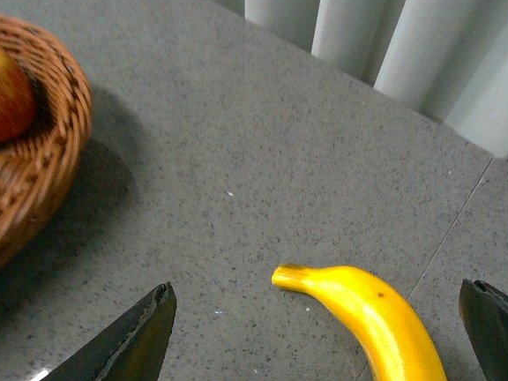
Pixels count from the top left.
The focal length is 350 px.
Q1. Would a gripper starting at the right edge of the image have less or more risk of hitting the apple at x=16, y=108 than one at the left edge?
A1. less

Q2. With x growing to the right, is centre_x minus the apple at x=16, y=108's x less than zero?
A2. no

